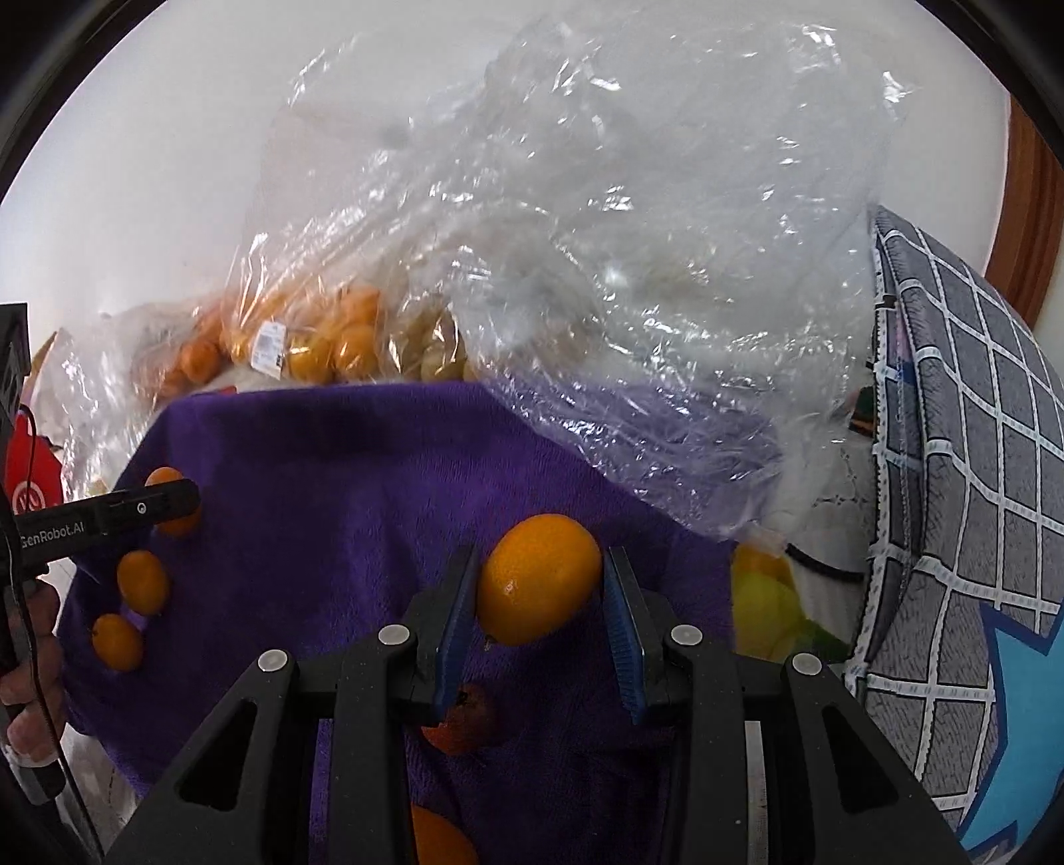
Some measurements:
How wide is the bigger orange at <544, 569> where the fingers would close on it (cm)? Somewhere near 2.9cm.
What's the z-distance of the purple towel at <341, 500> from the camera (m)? 0.171m or so.
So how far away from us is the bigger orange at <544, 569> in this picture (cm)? That's 10.7cm.
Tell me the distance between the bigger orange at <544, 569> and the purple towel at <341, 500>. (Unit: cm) Best guess: 11.3cm.
